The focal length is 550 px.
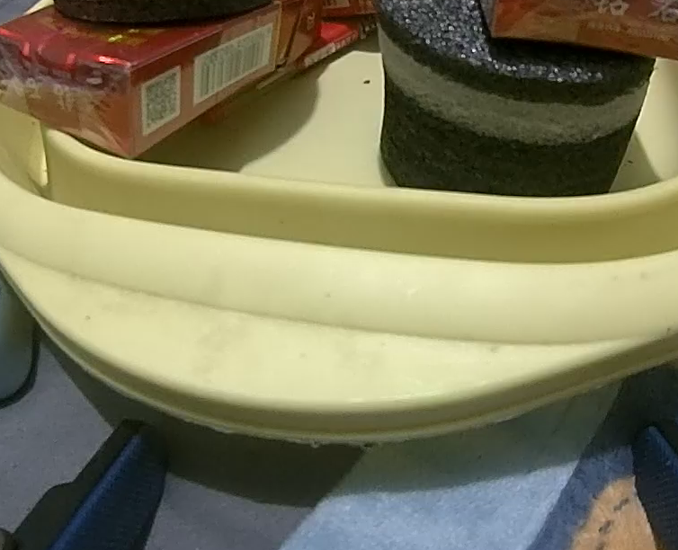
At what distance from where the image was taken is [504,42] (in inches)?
3.87

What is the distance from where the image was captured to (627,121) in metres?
0.10

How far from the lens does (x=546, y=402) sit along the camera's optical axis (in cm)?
7.9

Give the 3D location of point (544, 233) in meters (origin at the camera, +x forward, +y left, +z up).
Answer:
(0.093, -0.036, 0.007)

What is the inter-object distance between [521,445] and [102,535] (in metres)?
0.08

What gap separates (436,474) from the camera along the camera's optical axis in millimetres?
97

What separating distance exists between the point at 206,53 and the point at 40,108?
44 millimetres

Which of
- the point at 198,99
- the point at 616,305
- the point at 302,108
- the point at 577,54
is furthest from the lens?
the point at 302,108

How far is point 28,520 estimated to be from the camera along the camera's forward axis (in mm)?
73

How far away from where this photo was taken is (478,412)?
0.250ft

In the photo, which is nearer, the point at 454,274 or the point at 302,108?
the point at 454,274

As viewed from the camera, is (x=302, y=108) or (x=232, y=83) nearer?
(x=232, y=83)

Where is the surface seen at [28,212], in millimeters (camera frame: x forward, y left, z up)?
(95, 60, 12)

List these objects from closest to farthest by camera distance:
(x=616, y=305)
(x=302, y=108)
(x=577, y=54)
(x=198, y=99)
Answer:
(x=616, y=305) → (x=577, y=54) → (x=198, y=99) → (x=302, y=108)

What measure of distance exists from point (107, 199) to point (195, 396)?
0.196 ft

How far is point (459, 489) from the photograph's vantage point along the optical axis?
0.311 ft

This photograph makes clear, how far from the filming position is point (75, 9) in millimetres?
114

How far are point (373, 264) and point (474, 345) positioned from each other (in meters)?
0.02

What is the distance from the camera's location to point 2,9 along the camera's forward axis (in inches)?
10.14

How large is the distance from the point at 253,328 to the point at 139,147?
0.196 feet

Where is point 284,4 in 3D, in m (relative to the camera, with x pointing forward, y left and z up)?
(0.144, 0.017, 0.076)

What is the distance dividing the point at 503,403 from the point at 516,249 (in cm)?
3.1
